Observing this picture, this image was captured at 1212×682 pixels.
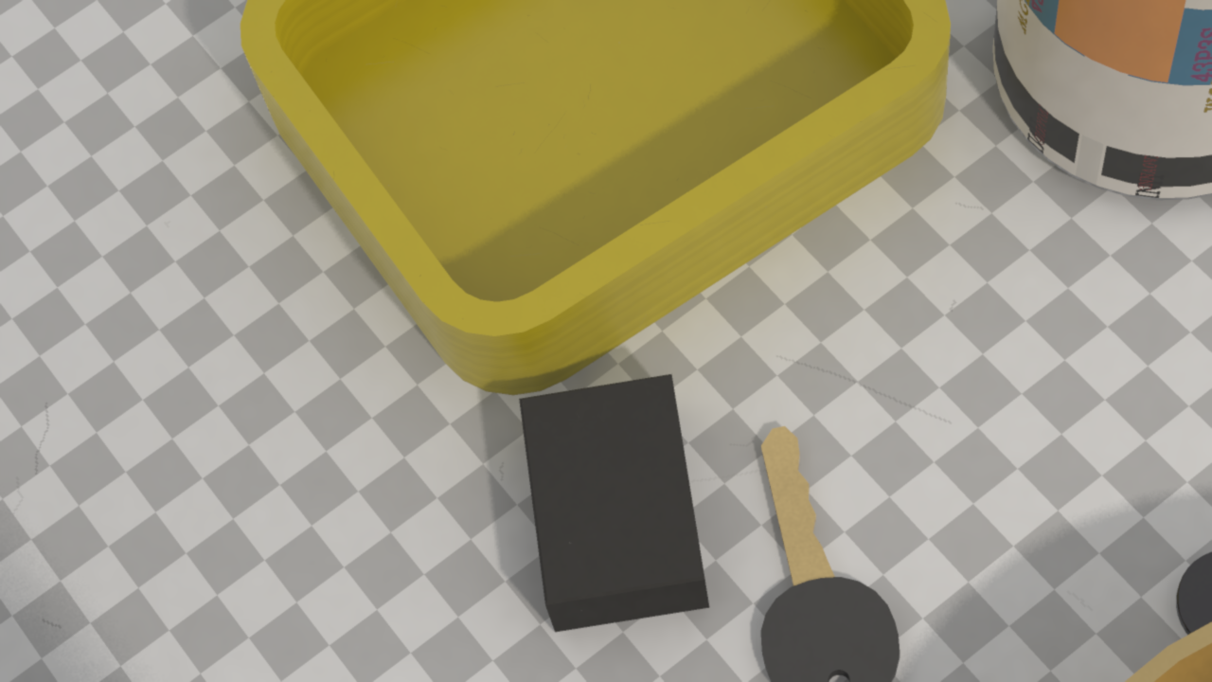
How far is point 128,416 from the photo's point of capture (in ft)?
1.49

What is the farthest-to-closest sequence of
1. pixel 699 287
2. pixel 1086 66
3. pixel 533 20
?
1. pixel 533 20
2. pixel 699 287
3. pixel 1086 66

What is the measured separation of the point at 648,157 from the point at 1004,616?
118 mm

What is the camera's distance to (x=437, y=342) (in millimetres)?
444

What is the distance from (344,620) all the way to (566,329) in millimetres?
69

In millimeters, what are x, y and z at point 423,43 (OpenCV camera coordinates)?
(-38, -62, 483)

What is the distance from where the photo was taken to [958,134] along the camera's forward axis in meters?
0.47

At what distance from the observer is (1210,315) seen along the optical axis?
442mm

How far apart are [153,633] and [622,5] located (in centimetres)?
16.1

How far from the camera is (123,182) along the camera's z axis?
47.9 cm

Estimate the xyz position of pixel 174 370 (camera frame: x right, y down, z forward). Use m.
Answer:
(-0.086, 0.006, 0.458)

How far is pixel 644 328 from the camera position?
1.482 feet

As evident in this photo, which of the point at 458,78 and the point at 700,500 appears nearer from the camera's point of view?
the point at 700,500

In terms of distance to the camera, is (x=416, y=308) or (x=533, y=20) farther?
(x=533, y=20)

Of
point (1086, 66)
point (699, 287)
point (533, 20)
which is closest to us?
point (1086, 66)

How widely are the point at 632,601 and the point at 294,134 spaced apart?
0.385ft

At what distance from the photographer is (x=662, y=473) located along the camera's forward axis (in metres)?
0.42

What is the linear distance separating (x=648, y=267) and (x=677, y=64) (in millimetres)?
61

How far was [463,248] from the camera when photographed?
46.1 cm

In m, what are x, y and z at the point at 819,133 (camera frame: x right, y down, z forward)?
(0.041, -0.039, 0.438)

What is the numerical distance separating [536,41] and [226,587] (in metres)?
0.13

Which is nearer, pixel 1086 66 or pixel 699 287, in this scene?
pixel 1086 66

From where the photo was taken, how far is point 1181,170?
43.9 cm
